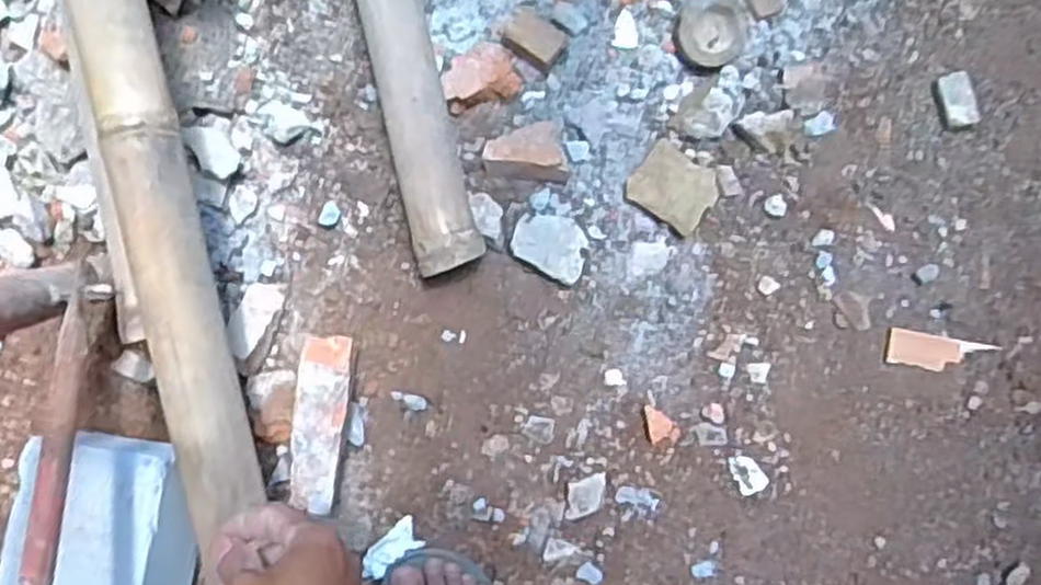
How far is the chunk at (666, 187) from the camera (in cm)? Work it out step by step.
Edges: (644, 158), (713, 206)
Physical size ≈ 8.6 cm
Size in the image = sqrt((713 - 644)^2 + (206 - 158)^2) = 84 px
Focal length ≈ 840 px
Depth = focal length * physical size / size in the image = 840 * 8.6 / 84 = 86.0 cm
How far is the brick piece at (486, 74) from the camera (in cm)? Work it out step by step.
Edges: (443, 92), (513, 63)
Physical size ≈ 7.5 cm
Size in the image = sqrt((513 - 443)^2 + (92 - 63)^2) = 76 px
Depth = focal length * physical size / size in the image = 840 * 7.5 / 76 = 82.9 cm
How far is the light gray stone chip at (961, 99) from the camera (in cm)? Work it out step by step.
Edges: (950, 73), (966, 127)
Physical size ≈ 6.1 cm
Size in the image = sqrt((966 - 950)^2 + (127 - 73)^2) = 56 px
Depth = focal length * physical size / size in the image = 840 * 6.1 / 56 = 91.5 cm
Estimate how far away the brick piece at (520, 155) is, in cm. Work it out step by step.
Edges: (481, 154), (565, 154)
Physical size ≈ 8.3 cm
Size in the image = 565 - 481 = 84 px
Depth = focal length * physical size / size in the image = 840 * 8.3 / 84 = 83.0 cm
